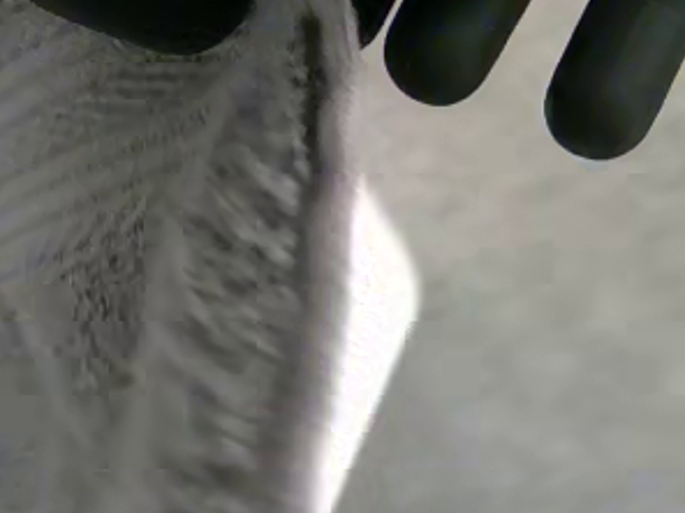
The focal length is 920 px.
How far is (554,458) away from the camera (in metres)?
0.86

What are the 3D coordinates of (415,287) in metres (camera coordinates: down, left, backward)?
(0.025, -0.063, -0.802)

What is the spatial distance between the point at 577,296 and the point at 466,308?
0.317 feet

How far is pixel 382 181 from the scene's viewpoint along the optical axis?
78.4cm

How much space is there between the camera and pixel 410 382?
0.88 m

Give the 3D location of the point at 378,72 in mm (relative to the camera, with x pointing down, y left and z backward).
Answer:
(-151, -29, -736)

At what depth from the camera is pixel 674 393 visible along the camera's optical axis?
0.80 meters

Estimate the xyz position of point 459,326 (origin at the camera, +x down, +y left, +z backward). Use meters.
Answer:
(0.061, -0.103, -0.830)

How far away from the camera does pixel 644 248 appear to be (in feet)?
2.44

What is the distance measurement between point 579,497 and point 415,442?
0.515 feet

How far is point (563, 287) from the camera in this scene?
781mm

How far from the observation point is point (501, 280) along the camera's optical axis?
79.6 cm

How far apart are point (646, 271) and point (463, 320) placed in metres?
0.16

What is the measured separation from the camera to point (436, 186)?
772 mm

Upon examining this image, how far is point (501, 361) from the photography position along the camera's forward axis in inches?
32.83

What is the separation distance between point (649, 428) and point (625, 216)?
20.3 centimetres
